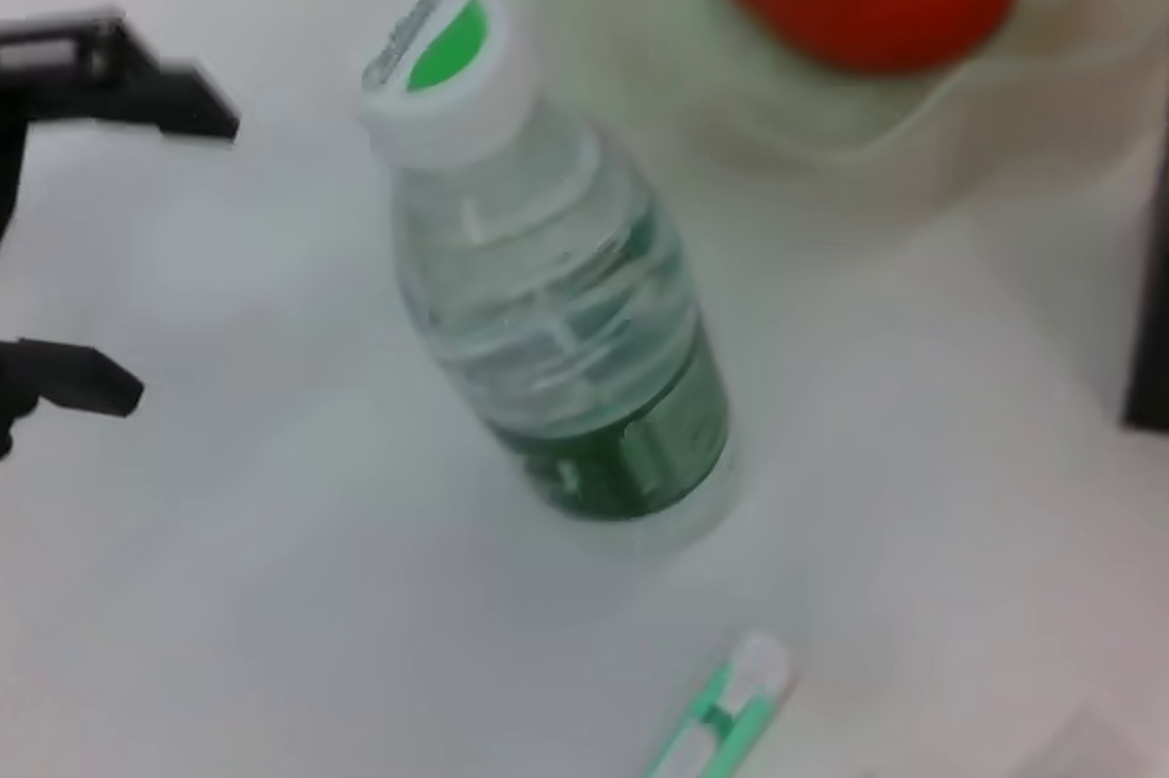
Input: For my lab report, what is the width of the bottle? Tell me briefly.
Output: Just about 2.2 inches.
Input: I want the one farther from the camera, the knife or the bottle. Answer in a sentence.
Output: I'd go with the knife.
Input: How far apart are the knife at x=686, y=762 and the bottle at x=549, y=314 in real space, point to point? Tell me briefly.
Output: Around 5.1 inches.
